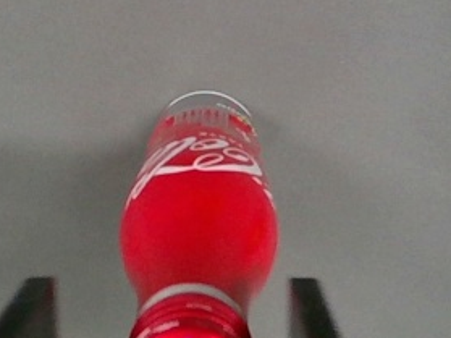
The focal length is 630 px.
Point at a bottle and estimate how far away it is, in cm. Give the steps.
Location: (198, 227)
Edges: (122, 255), (266, 279)
Size in the image = sqrt((266 - 122)^2 + (279 - 255)^2) = 146 px
Actual size: about 4.2 cm
Distance from the camera = focal length * actual size / size in the image = 630 * 4.2 / 146 = 18.1 cm
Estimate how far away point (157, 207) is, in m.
0.18
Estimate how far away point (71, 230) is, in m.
0.32
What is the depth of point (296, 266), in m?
0.32
